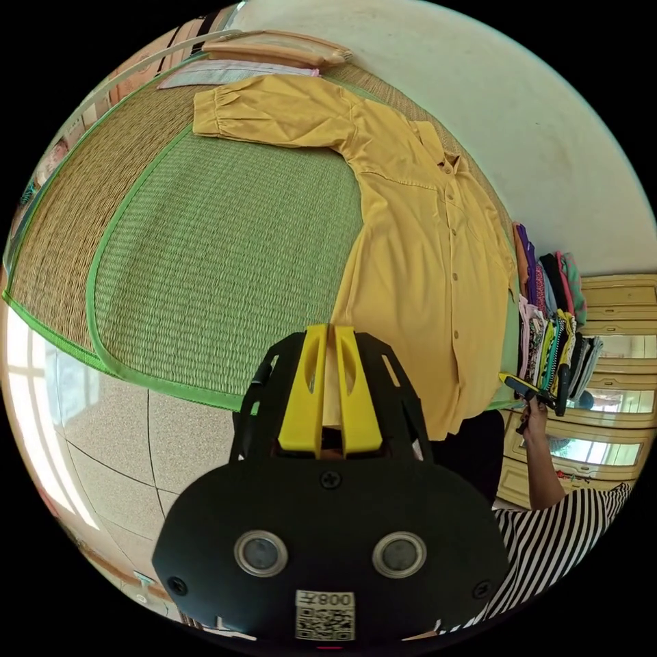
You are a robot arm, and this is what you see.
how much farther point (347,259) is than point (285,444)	0.190 meters
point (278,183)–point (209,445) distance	1.019 meters
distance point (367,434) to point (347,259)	0.233 meters
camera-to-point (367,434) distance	0.064 meters
